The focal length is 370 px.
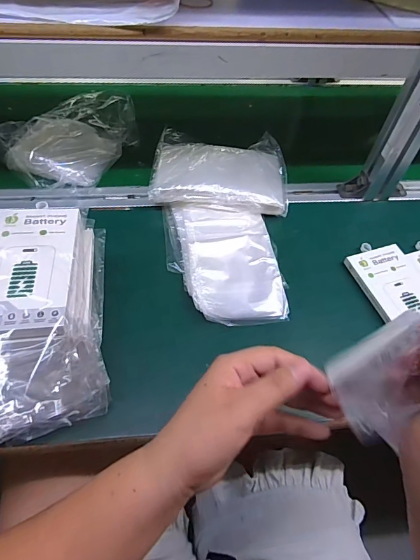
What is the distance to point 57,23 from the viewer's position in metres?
0.35

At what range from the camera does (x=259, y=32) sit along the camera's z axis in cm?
37.1

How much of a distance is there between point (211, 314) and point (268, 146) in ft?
0.95

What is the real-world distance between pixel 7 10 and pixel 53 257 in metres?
0.27

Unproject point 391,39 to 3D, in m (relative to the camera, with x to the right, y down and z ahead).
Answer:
(0.209, -0.279, 0.390)

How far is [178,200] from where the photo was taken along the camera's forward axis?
0.50 meters

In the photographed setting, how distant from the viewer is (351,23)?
16.11 inches

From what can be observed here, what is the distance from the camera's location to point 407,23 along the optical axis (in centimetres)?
39.1

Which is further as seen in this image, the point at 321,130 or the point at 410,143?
the point at 321,130

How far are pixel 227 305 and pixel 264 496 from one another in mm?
226

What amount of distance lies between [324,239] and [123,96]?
1.317 feet

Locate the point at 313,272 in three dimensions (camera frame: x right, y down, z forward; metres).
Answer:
(0.137, -0.016, 0.498)

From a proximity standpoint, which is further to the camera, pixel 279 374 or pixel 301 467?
pixel 301 467

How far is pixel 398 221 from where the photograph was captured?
546 mm

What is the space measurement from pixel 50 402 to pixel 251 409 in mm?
174

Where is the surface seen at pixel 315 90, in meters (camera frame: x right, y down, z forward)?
(0.225, -0.409, 0.741)

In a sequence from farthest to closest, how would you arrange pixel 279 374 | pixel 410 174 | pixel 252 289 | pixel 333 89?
pixel 410 174, pixel 333 89, pixel 252 289, pixel 279 374

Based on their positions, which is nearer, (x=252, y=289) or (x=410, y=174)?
(x=252, y=289)

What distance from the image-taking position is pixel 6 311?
308 mm

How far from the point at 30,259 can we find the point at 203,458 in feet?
0.72

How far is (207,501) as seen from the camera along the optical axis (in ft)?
1.63

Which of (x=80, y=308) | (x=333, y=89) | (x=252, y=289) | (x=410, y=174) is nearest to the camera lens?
(x=80, y=308)

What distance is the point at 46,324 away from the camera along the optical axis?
30.8 cm
